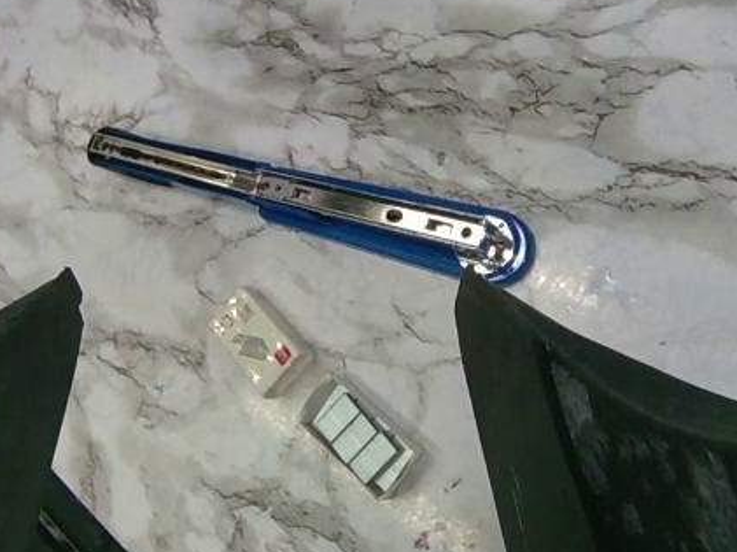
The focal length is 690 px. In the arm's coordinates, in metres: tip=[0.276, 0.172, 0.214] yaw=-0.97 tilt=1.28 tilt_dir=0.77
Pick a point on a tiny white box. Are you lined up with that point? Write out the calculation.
Tiny white box: at (261, 340)
Going straight down, the gripper lands at: (498, 378)
Error right in the picture ≈ -0.117 m
Error up in the picture ≈ 0.026 m
Picture right, in the arm's axes = (cos(yaw), sin(yaw)) = (cos(-0.97), sin(-0.97)) = (0.565, -0.825)
Picture up, in the arm's axes = (-sin(yaw), cos(yaw)) = (0.825, 0.565)
Move = error right * picture right + error up * picture up = -0.117 * (0.565, -0.825) + 0.026 * (0.825, 0.565) = (-0.045, 0.111) m
Target = tip + move = (0.276, 0.172) + (-0.045, 0.111) = (0.231, 0.283) m
Length of the move = sqrt((-0.045)^2 + 0.111^2) = 0.120 m
Lined up (within 0.02 m)? 0.120 >= 0.02, so no
